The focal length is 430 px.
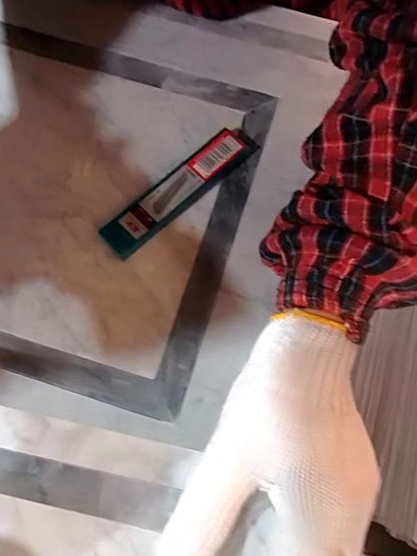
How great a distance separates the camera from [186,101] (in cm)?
32.0

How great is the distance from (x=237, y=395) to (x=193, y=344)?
0.061m

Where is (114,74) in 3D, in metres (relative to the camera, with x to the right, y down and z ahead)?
(-0.069, -0.148, 0.325)

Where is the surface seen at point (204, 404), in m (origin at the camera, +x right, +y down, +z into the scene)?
(-0.002, 0.076, 0.255)

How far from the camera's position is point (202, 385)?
260 millimetres

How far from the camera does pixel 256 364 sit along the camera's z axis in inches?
8.62

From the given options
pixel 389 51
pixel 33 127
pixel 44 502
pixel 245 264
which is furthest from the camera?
pixel 33 127

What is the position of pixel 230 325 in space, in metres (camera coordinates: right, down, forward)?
(0.014, 0.030, 0.270)

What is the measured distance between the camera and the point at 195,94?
0.322 meters

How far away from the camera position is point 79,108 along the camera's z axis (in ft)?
1.043

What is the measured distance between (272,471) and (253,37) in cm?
30.6

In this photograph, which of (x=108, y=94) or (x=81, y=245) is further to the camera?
(x=108, y=94)

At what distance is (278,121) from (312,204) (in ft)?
0.408

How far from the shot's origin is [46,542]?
0.200 meters

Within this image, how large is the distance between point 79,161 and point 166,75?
9.3 cm

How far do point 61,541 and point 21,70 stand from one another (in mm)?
308

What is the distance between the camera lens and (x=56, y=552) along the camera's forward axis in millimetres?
199

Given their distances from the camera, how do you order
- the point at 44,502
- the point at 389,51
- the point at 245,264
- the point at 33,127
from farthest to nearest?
the point at 33,127 > the point at 245,264 > the point at 389,51 > the point at 44,502

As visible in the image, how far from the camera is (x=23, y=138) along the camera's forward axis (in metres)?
0.307

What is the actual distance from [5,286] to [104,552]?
0.167m

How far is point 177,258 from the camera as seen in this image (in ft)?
0.931

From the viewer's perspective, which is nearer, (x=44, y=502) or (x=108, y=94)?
(x=44, y=502)

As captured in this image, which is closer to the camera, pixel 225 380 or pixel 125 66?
pixel 225 380
